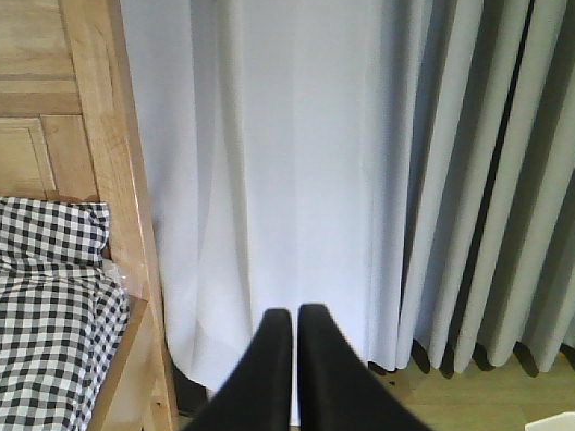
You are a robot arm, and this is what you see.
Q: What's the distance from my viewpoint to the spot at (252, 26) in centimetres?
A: 81.7
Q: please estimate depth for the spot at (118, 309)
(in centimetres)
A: 85.6
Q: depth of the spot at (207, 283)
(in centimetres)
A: 102.9
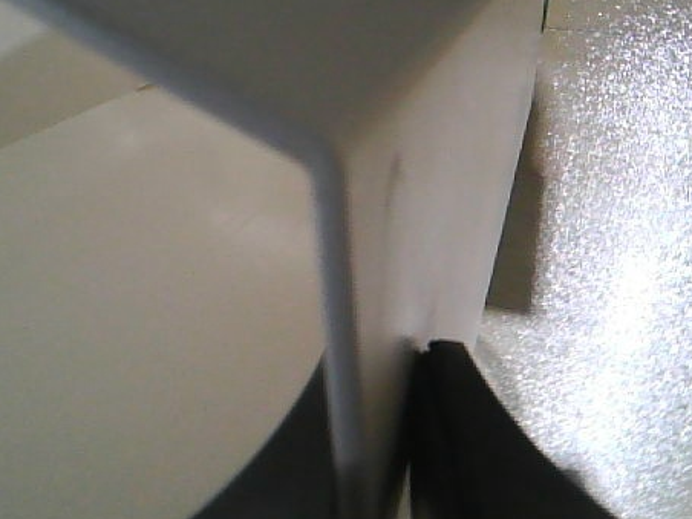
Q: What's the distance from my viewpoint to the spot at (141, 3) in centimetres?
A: 6.5
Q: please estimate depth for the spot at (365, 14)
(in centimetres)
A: 11.0
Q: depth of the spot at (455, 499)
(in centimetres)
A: 7.0
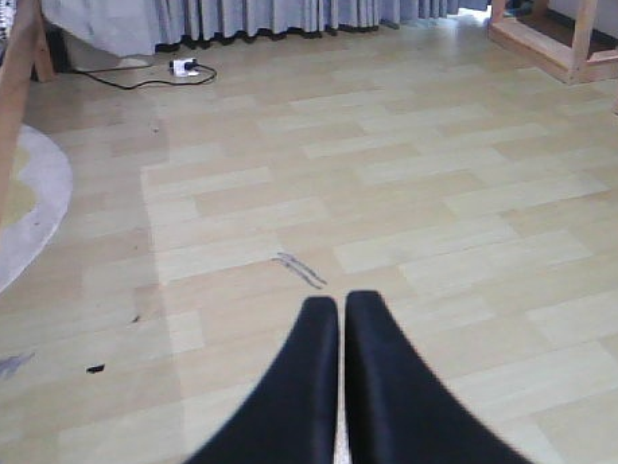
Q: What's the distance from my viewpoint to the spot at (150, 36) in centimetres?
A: 274.3
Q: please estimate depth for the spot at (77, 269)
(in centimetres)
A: 166.0
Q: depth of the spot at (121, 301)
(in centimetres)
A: 155.8
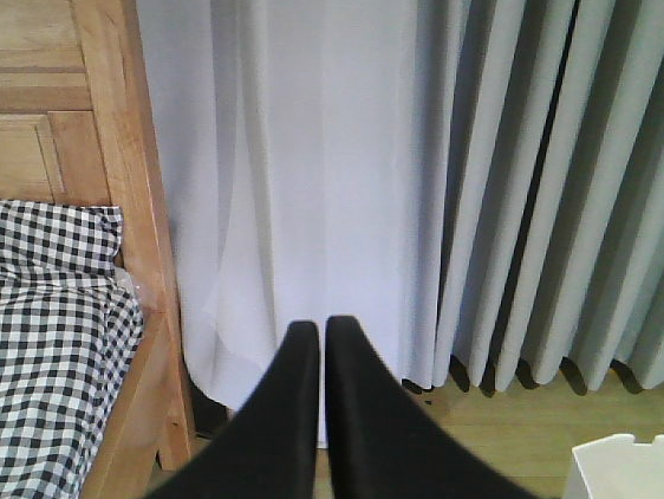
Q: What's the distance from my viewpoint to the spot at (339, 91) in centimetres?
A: 89.5
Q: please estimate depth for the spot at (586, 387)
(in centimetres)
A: 136.7
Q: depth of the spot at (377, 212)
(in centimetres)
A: 98.3
